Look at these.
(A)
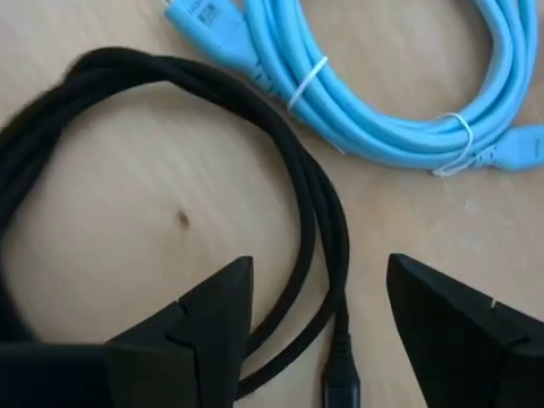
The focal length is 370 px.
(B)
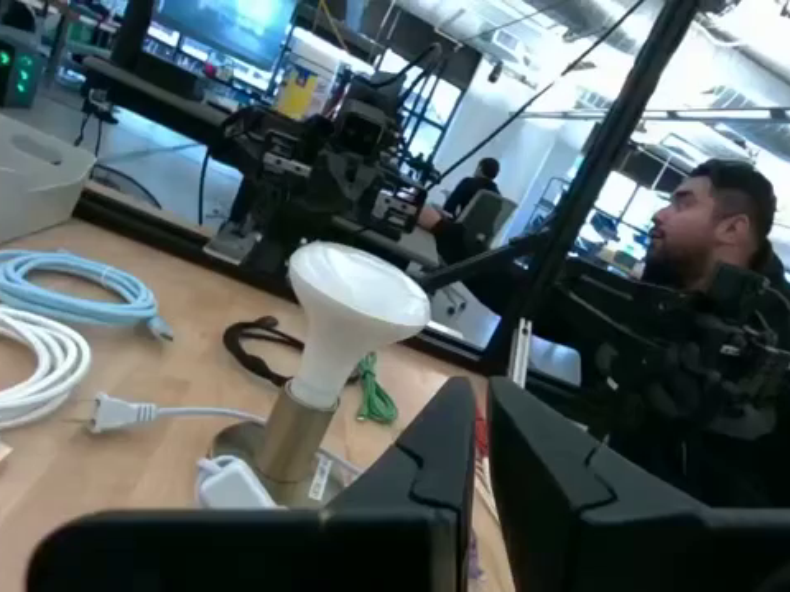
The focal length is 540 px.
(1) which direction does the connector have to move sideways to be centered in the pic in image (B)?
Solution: right
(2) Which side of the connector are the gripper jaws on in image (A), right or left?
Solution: left
